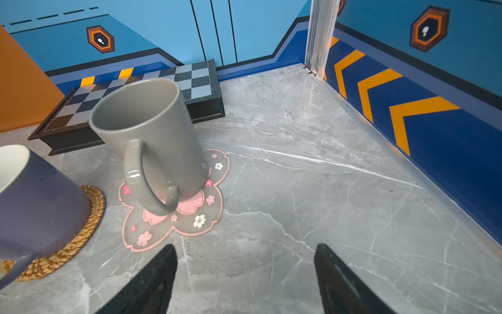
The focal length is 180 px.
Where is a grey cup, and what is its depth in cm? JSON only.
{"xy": [170, 157], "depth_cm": 17.0}
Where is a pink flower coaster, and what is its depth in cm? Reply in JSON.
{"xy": [147, 228], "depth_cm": 20.6}
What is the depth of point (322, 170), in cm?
23.1
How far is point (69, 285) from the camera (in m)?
0.18
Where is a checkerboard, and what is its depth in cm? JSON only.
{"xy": [192, 77], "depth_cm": 35.6}
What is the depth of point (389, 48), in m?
0.28
